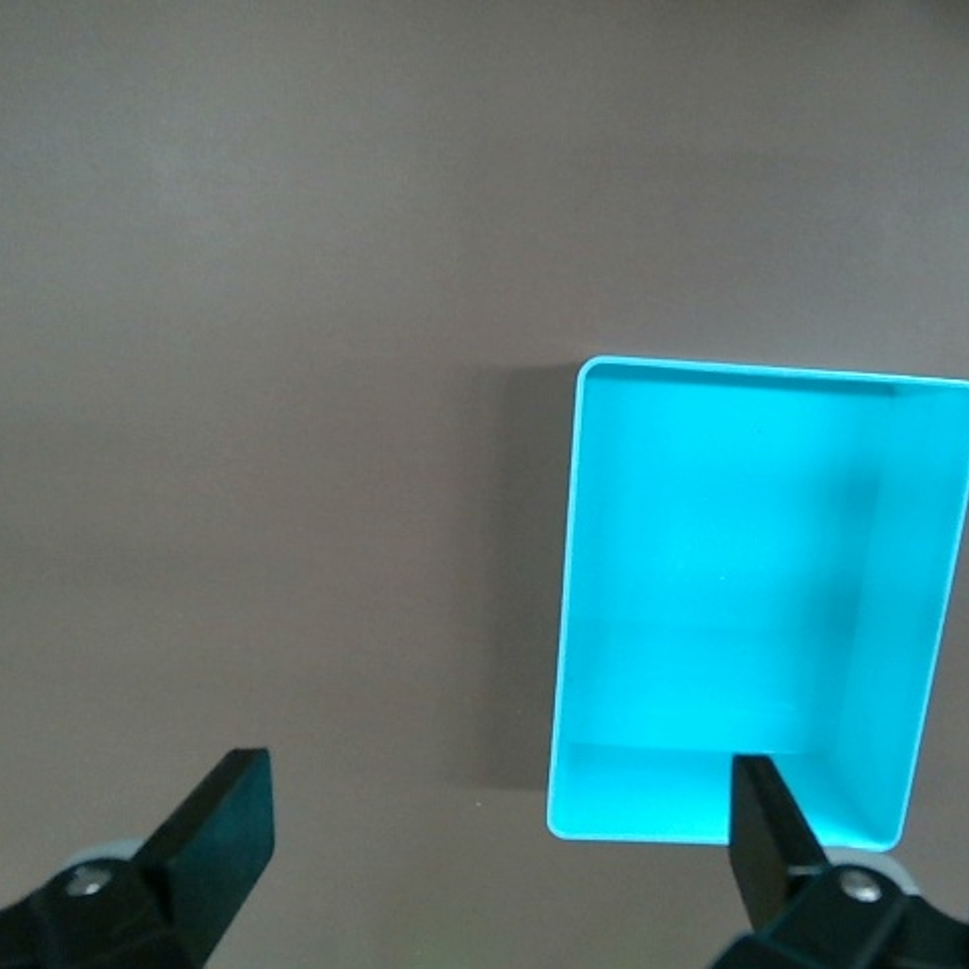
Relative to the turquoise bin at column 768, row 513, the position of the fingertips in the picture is lower.
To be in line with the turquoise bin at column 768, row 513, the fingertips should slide 16.7 cm right.
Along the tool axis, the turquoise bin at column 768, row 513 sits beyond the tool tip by 40.9 cm.
